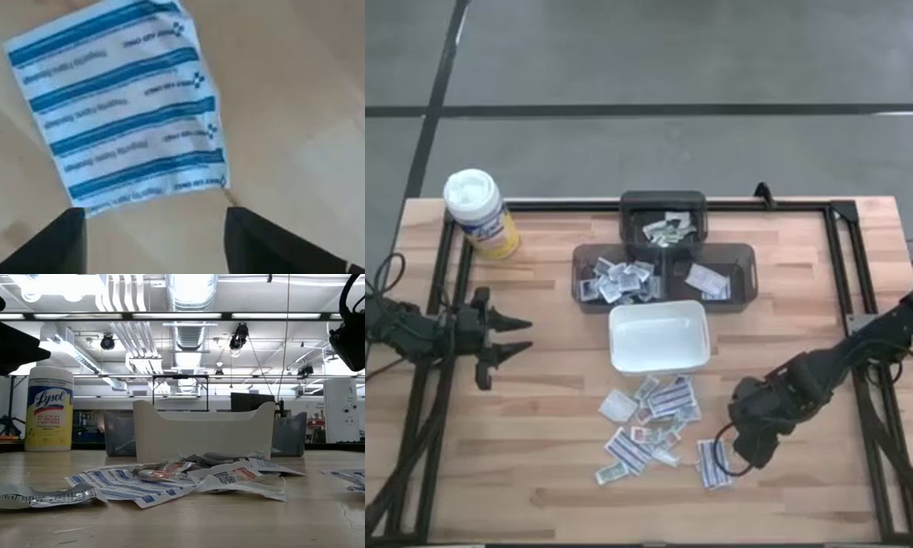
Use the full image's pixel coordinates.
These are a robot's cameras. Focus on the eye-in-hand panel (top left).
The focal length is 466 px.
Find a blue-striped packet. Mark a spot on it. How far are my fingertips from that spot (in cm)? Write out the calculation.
Where the fingertips would meet: pixel (167, 235), depth ≈ 10.9 cm
Blue-striped packet: pixel (119, 98), depth ≈ 14.3 cm
Ahead = object depth − fingertip depth = 14.3 − 10.9 = 3.4 cm
Right of the fingertips ≈ -1.1 cm
Down from the fingertips ≈ -3.6 cm
Straight-line distance = √(ahead² + right² + down²) = √(3.4² + (-1.1)² + (-3.6)²) = 5.1 cm
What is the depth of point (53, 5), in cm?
13.3
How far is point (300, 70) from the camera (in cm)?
12.6
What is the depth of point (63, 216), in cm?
10.1
